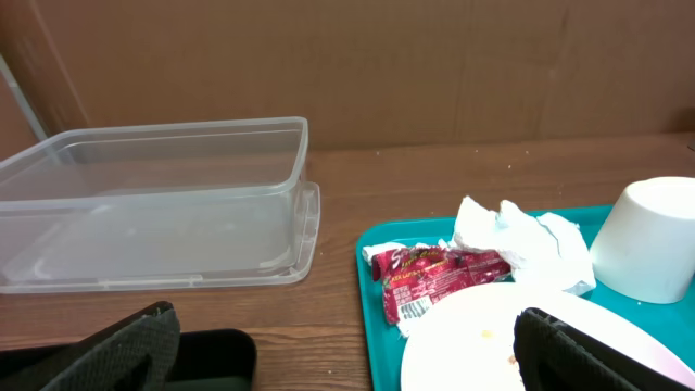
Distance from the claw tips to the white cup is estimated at 0.302m.
